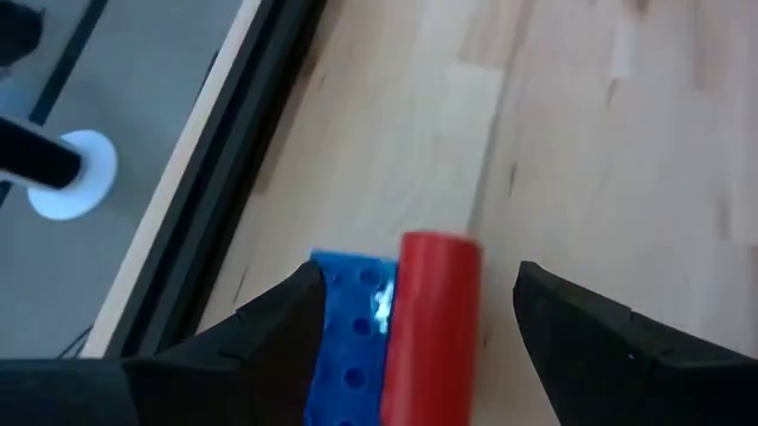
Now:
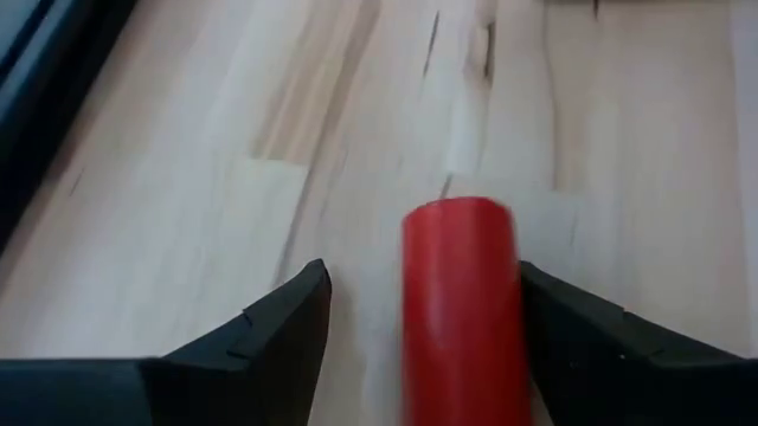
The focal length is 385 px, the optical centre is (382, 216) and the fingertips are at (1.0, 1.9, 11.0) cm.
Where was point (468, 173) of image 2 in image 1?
[629, 78]
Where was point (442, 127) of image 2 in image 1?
[607, 44]
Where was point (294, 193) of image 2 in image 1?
[493, 93]
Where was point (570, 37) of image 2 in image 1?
out of view
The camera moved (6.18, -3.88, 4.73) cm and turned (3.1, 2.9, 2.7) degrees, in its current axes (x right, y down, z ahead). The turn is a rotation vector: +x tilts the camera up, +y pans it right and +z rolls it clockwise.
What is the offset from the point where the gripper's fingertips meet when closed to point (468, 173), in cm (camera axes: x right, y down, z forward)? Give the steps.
Match in image 1: (629, 78)
Lens distortion: small
With the camera's turn undone = (629, 78) rotated by (-3.1, -2.9, -2.7) degrees = (592, 94)
Parallax in x = 592 - 468 = 124 px
Pixels from centre = 592 - 382 = 210 px
Depth = (focal length * move right - pixels from centre * move ahead) / parallax = (385 * 6.18 - 210 * 4.73) / 124 = (2379.3 - 993.3) / 124 = 1386 / 124 = 11.2 cm
Right of the camera = (x - centre x) * depth / focal length = (468 - 382) * 11.2 / 385 = 2.5 cm
Down from the camera = (y - centre y) * depth / focal length = (173 - 216) * 11.2 / 385 = -1.3 cm
Offset = (right, down, depth) - fingertips = (2.5, -1.3, 11.2) - (1.0, 1.9, 11.0) = (1.5, -3.2, 0.2) cm
Is that point where the fingertips would close? no
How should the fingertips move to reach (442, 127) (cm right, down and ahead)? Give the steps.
Match in image 1: (607, 44)
Lens distortion: small
With the camera's turn undone = (607, 44) rotated by (-3.1, -2.9, -2.7) degrees = (570, 63)
Parallax in x = 570 - 442 = 128 px
Pixels from centre = 570 - 382 = 188 px
Depth = (focal length * move right - pixels from centre * move ahead) / parallax = (385 * 6.18 - 188 * 4.73) / 128 = (2379.3 - 889.24) / 128 = 1490.06 / 128 = 11.6 cm
Right of the camera = (x - centre x) * depth / focal length = (442 - 382) * 11.6 / 385 = 1.8 cm
Down from the camera = (y - centre y) * depth / focal length = (127 - 216) * 11.6 / 385 = -2.7 cm
Offset = (right, down, depth) - fingertips = (1.8, -2.7, 11.6) - (1.0, 1.9, 11.0) = (0.8, -4.6, 0.6) cm
Is that point where the fingertips would close? no
